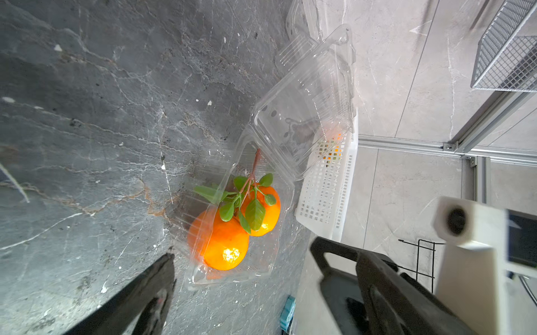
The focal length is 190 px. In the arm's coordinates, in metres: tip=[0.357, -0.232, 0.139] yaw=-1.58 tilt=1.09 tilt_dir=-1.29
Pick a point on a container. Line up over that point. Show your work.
Container: at (277, 134)
Spot straight below the gripper: (135, 211)
Gap right in the picture ≈ 0.244 m
Gap up in the picture ≈ 0.039 m
Picture right, in the arm's axes = (cos(yaw), sin(yaw)) = (cos(-1.58), sin(-1.58)) = (-0.009, -1.000)
Picture up, in the arm's axes = (-sin(yaw), cos(yaw)) = (1.000, -0.009)
Move = gap right × picture right + gap up × picture up = 0.244 × (-0.009, -1.000) + 0.039 × (1.000, -0.009) = (0.037, -0.244) m
Goal = tip + move = (0.357, -0.232) + (0.037, -0.244) = (0.394, -0.476) m
Length of the move = √(0.037² + (-0.244)²) = 0.247 m
Lined up already (within 0.02 m)? 0.247 ≥ 0.02, so no
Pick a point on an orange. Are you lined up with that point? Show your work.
Orange: at (224, 253)
Spot straight below the gripper: (135, 211)
Gap right in the picture ≈ 0.041 m
Gap up in the picture ≈ -0.045 m
Picture right, in the arm's axes = (cos(yaw), sin(yaw)) = (cos(-1.58), sin(-1.58)) = (-0.009, -1.000)
Picture up, in the arm's axes = (-sin(yaw), cos(yaw)) = (1.000, -0.009)
Move = gap right × picture right + gap up × picture up = 0.041 × (-0.009, -1.000) + (-0.045) × (1.000, -0.009) = (-0.045, -0.041) m
Goal = tip + move = (0.357, -0.232) + (-0.045, -0.041) = (0.312, -0.273) m
Length of the move = √((-0.045)² + (-0.041)²) = 0.061 m
Lined up (within 0.02 m)? 0.061 ≥ 0.02, so no
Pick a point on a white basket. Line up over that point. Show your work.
White basket: at (323, 200)
Spot straight below the gripper: (135, 211)
Gap right in the picture ≈ 0.367 m
Gap up in the picture ≈ -0.118 m, after correcting for the viewing angle (in raw pixels, the point is above the landing spot)
Picture right, in the arm's axes = (cos(yaw), sin(yaw)) = (cos(-1.58), sin(-1.58)) = (-0.009, -1.000)
Picture up, in the arm's axes = (-sin(yaw), cos(yaw)) = (1.000, -0.009)
Move = gap right × picture right + gap up × picture up = 0.367 × (-0.009, -1.000) + (-0.118) × (1.000, -0.009) = (-0.121, -0.366) m
Goal = tip + move = (0.357, -0.232) + (-0.121, -0.366) = (0.236, -0.598) m
Length of the move = √((-0.121)² + (-0.366)²) = 0.385 m
Lined up already (within 0.02 m)? 0.385 ≥ 0.02, so no
